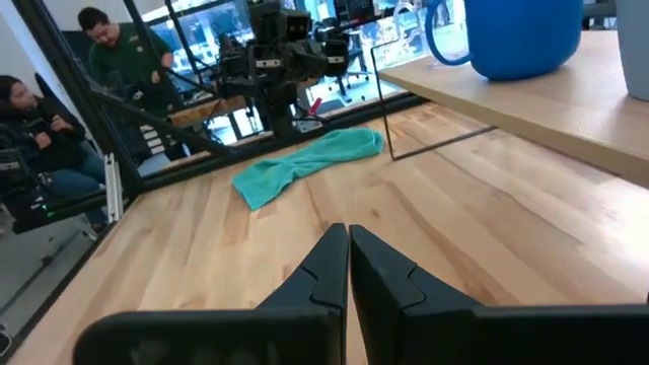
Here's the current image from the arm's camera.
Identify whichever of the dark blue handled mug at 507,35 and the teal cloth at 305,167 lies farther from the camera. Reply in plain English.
The teal cloth, it's more distant.
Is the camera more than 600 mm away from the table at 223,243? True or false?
False
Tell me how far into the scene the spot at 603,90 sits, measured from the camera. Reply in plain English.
Close to 213 mm.
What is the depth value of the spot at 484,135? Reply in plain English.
Its depth is about 539 mm.
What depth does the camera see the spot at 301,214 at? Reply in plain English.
474 mm from the camera.
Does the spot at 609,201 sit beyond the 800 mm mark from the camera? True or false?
False
